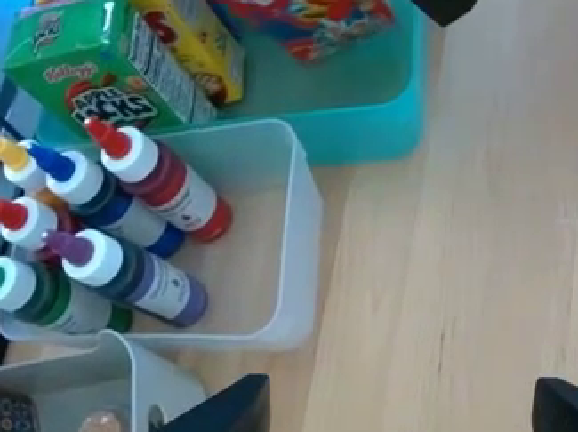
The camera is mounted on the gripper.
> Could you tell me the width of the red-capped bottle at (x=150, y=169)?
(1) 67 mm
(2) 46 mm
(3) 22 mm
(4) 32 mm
(4)
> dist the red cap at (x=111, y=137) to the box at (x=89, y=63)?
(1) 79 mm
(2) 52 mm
(2)
